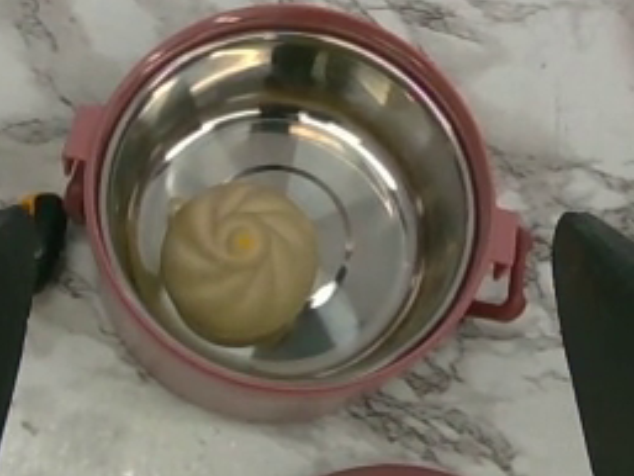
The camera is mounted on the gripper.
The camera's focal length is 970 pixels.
In this photo, does the spot at <398, 97> lie less than 0.23 m from the point the shot was taken from? Return a boolean.
Answer: False
Is distance camera to the tan bun at <242, 262> smaller than 0.24 m? Return a boolean.
Answer: False
I'm wondering how far the spot at <502, 60> is from the tan bun at <242, 262>.
Answer: 0.172 m
distance camera the spot at <502, 60>
Answer: 0.444 m
How far is the spot at <161, 131> from me, looking through this camera?
Answer: 0.370 m
how far between the spot at <151, 292> and the spot at <398, 97>
Answer: 0.120 m
Check whether the distance from the camera to the spot at <556, 390> is below 0.9 m. Return a boolean.
Answer: True
